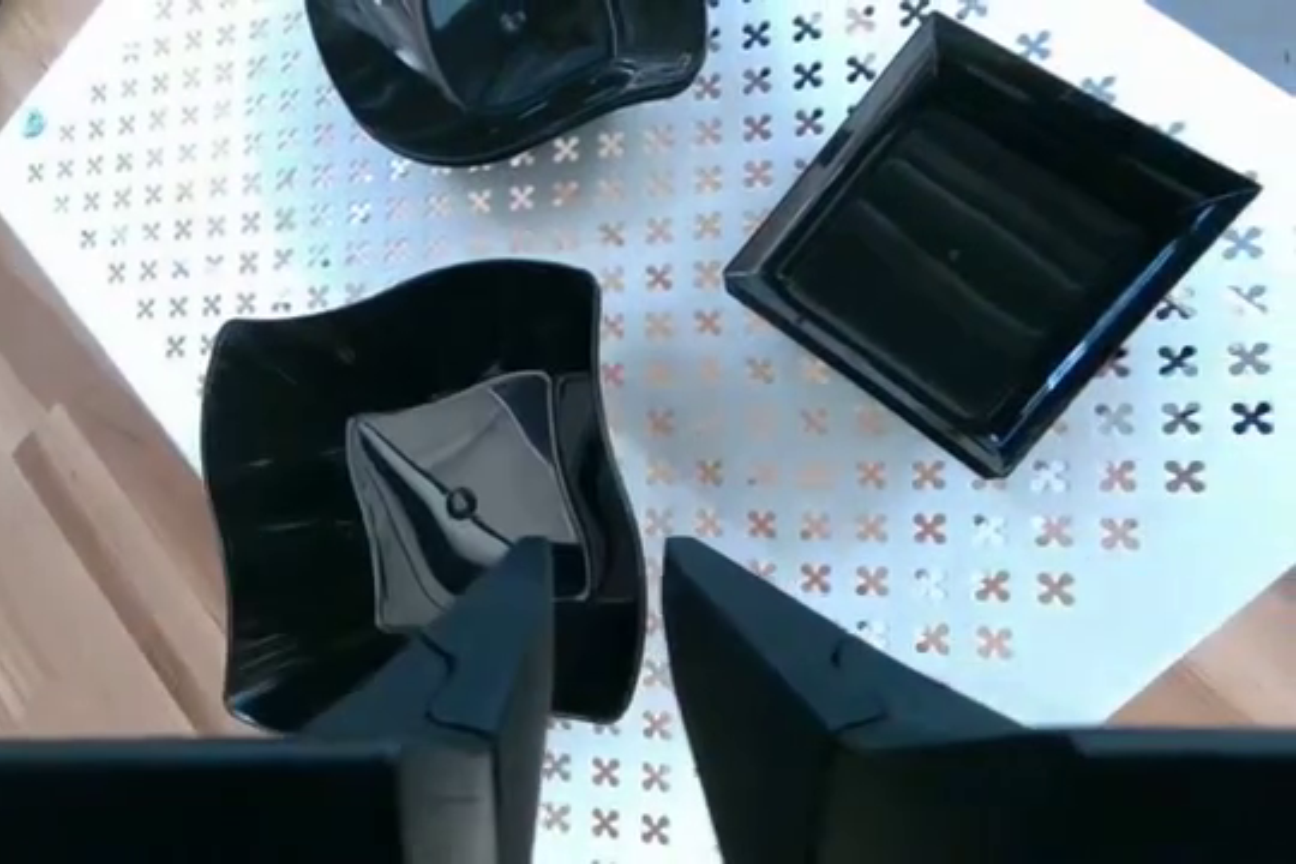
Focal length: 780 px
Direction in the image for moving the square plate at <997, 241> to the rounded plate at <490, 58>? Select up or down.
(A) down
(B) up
B

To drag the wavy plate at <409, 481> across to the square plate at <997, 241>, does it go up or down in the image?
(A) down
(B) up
B

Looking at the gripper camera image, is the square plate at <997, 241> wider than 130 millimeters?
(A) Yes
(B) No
B

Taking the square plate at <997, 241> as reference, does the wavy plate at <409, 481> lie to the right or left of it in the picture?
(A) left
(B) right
A

